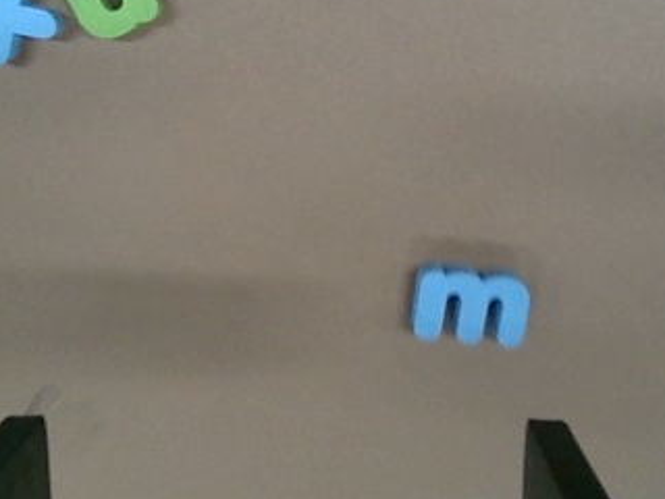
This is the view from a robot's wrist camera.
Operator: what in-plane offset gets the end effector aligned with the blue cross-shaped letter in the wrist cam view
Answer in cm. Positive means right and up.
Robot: -8.5, 9.7
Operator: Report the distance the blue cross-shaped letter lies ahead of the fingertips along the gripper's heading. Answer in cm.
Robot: 7.5
